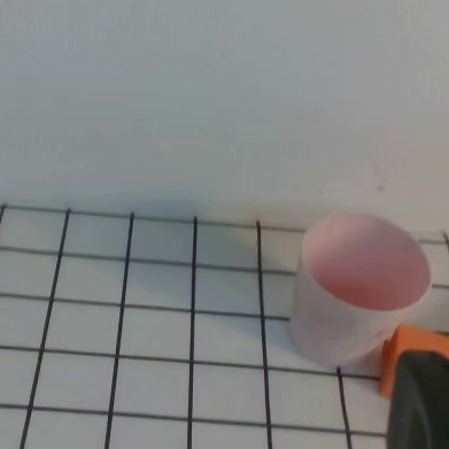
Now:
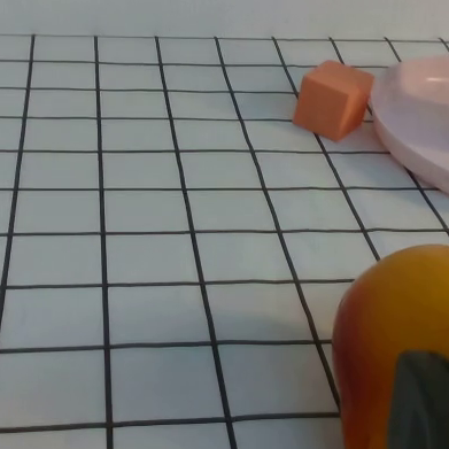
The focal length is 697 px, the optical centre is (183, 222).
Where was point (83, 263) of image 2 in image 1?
out of view
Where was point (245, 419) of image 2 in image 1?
out of view
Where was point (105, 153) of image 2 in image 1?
[194, 427]
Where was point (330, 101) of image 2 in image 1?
hidden
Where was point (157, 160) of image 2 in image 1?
[246, 443]
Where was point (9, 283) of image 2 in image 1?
out of view
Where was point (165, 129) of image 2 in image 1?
[258, 390]
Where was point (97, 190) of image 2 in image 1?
out of view
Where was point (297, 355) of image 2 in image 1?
out of view
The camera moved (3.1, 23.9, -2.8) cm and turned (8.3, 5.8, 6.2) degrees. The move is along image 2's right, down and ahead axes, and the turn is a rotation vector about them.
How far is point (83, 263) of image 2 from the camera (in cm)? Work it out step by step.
In image 1: out of view, so can't triangulate
Estimated depth ≈ 36.3 cm
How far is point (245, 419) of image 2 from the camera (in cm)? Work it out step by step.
In image 1: out of view, so can't triangulate
Estimated depth ≈ 29.4 cm
